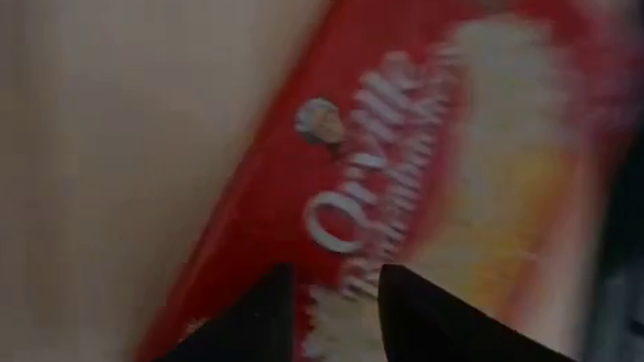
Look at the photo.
Prompt: How much further from the lens than pixel (418, 282) is the red packet @ (433, 189) in centimeters?
Response: 3 cm

Prompt: Tell me the distance between the camera and pixel (215, 140). (in centimeters)
Response: 11 cm

Prompt: Which is at less depth: pixel (383, 29) or pixel (101, 90)?
Response: pixel (101, 90)

Prompt: What's the range from the camera to pixel (323, 330) in centimeters?
Response: 11 cm

Prompt: Which one is more in the foreground, pixel (588, 12) or pixel (181, 0)?
Response: pixel (181, 0)

Prompt: What's the as-the-crow-flies distance from pixel (181, 0) to the red packet @ (433, 189) in centimeters?
Response: 8 cm

Prompt: Not the pixel distance, the real one: how far is pixel (588, 12) from pixel (383, 29) in centimeters?
Response: 8 cm

